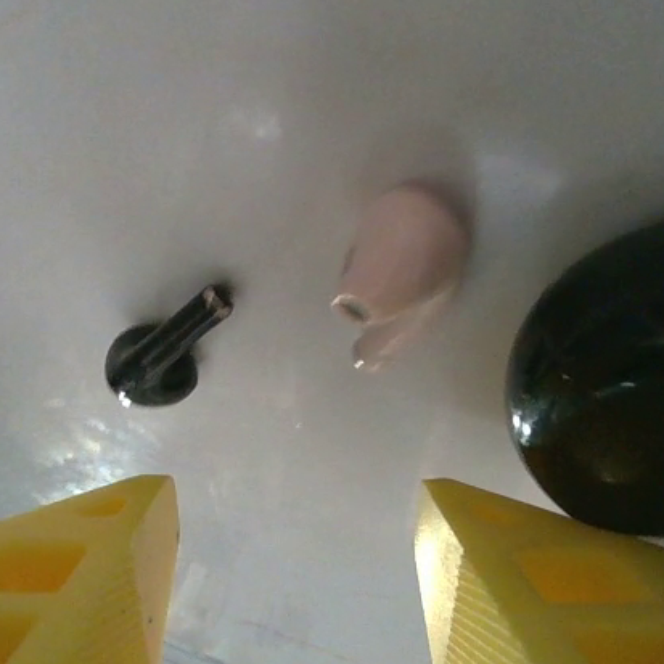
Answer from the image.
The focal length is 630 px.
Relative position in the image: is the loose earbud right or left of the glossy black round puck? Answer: Left
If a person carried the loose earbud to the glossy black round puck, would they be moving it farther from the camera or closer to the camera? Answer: Closer
